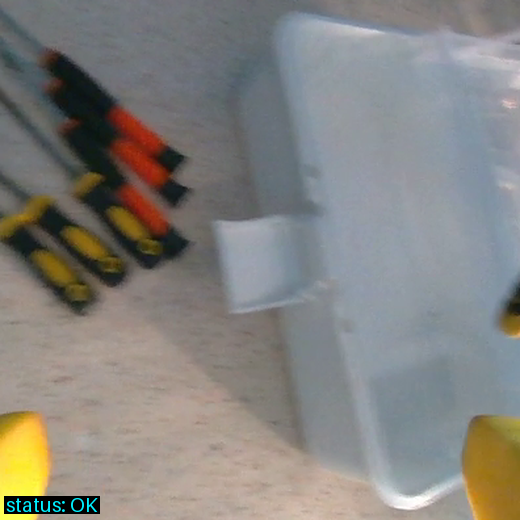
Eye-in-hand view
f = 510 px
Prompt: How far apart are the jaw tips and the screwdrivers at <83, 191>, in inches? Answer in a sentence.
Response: The screwdrivers at <83, 191> is 8.1 inches away.

